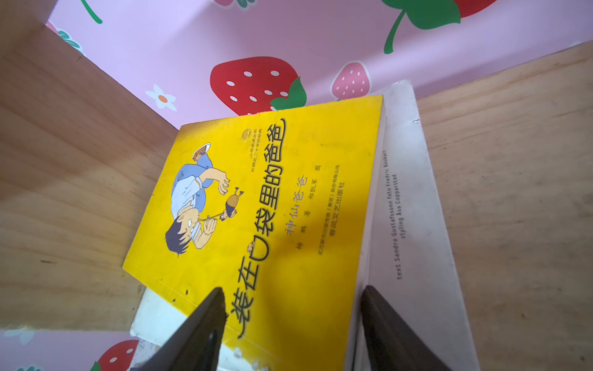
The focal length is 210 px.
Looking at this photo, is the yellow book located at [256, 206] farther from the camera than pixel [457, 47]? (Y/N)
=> N
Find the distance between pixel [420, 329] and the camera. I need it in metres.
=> 0.089 m
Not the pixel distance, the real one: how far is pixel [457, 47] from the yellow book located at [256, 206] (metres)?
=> 0.356 m
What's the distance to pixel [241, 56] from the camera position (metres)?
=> 0.352 m
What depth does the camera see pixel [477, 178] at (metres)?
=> 0.140 m
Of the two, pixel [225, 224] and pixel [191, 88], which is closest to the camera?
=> pixel [225, 224]
